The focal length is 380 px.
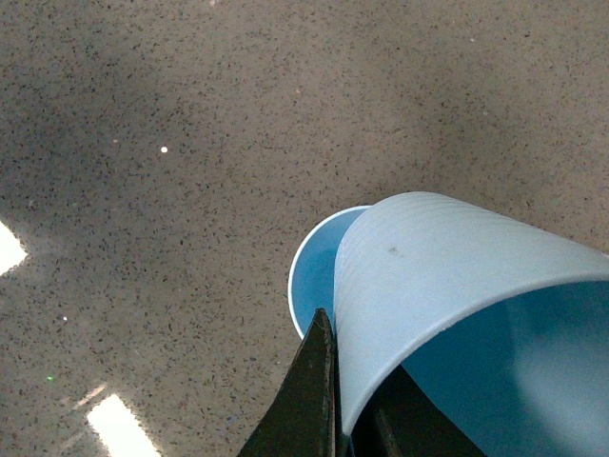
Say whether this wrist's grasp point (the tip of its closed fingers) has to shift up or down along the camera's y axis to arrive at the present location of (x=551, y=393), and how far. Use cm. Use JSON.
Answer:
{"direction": "down", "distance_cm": 2.7}

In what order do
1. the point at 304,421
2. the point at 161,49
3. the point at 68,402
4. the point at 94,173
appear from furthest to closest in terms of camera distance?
the point at 161,49, the point at 94,173, the point at 68,402, the point at 304,421

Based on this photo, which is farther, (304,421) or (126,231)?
(126,231)

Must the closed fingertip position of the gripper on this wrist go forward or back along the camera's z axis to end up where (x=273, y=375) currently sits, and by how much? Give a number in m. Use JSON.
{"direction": "forward", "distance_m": 0.130}

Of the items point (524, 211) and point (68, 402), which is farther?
point (524, 211)

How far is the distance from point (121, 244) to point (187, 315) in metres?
0.062

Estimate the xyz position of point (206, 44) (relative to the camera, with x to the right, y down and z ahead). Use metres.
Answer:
(-0.070, -0.135, 0.270)

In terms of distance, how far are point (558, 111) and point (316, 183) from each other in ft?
0.629

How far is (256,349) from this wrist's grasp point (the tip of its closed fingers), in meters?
0.146

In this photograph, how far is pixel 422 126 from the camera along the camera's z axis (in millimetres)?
270

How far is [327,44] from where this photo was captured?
277mm

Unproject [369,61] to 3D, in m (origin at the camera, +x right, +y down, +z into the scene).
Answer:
(0.048, -0.126, 0.277)

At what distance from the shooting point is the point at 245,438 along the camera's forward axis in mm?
224

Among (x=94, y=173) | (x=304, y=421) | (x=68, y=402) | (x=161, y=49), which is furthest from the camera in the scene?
(x=161, y=49)

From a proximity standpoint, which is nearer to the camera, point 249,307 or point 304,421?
point 304,421

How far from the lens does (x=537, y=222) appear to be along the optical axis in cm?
26.2

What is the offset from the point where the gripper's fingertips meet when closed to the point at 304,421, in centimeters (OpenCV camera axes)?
(-0.8, 0.9, -3.8)

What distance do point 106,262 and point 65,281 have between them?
2.6 centimetres

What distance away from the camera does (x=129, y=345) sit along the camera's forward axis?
22.8cm

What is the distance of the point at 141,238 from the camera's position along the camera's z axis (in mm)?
240

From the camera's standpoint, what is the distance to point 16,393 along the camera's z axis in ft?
0.717

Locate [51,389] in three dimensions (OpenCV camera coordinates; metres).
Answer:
(-0.148, 0.092, 0.220)

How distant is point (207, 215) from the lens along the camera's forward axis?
0.807 feet

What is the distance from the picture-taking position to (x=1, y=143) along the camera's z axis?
0.804ft

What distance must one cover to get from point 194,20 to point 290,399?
28.7 centimetres

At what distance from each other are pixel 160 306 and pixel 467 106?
9.98 inches

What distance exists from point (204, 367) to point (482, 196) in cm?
21.6
